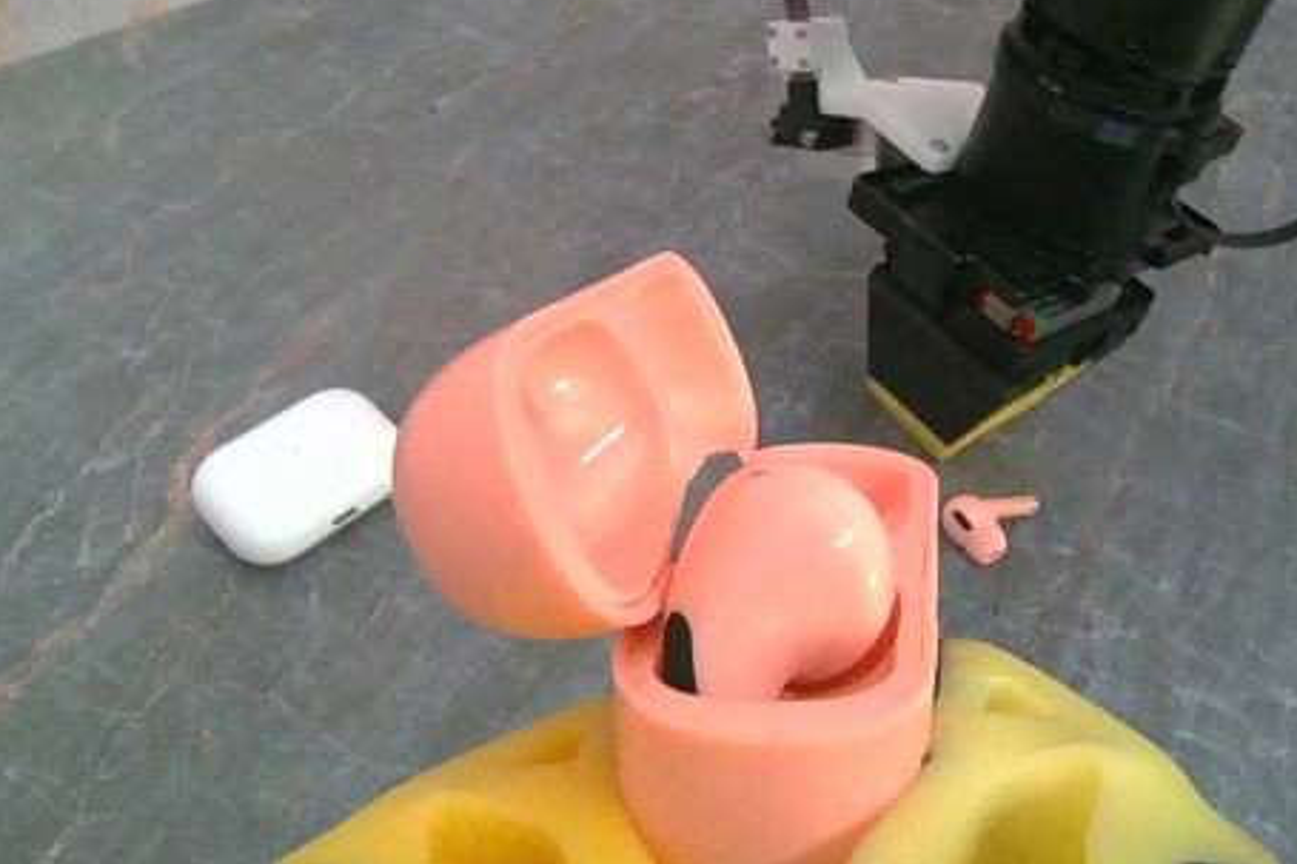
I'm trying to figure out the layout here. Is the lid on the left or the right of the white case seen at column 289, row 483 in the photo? Right.
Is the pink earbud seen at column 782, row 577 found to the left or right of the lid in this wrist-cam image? Right.
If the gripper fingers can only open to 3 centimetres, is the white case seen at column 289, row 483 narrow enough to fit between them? No.
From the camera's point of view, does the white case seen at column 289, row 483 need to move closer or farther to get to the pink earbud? Closer.
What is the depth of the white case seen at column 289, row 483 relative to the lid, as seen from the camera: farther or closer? Farther.
